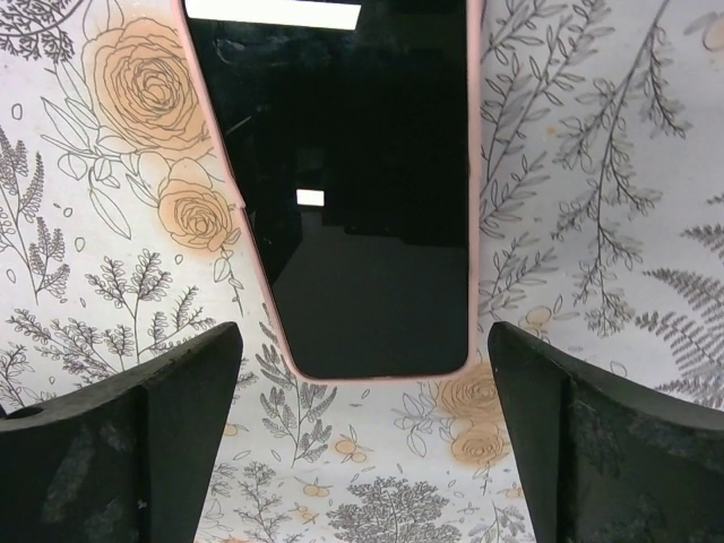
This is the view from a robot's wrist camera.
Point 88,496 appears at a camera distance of 7.0 centimetres.
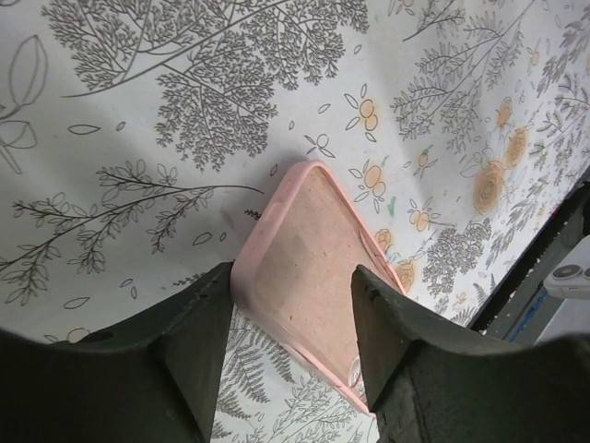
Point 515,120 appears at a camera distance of 26.8 centimetres.
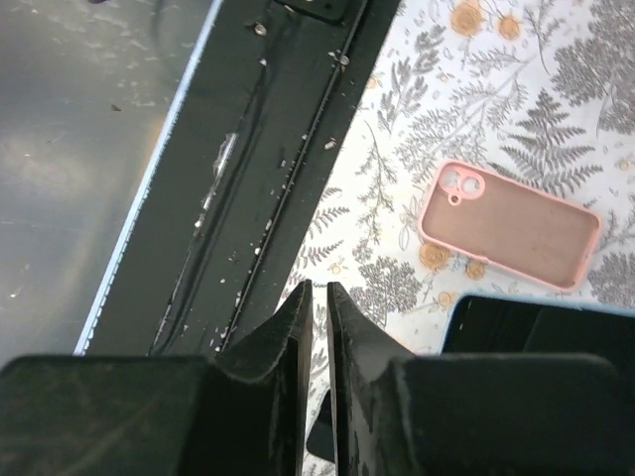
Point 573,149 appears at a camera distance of 34.6 centimetres.
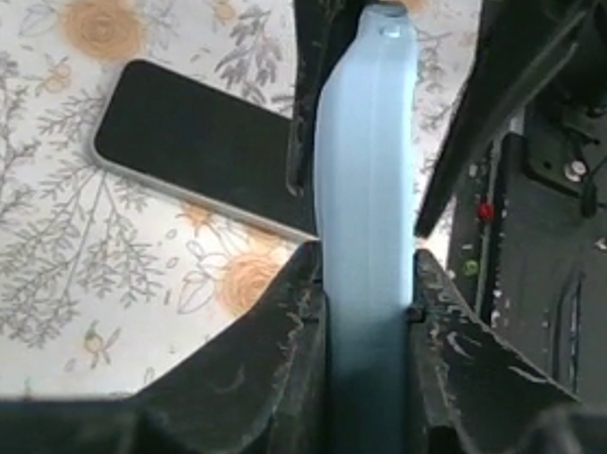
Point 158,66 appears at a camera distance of 47.8 centimetres.
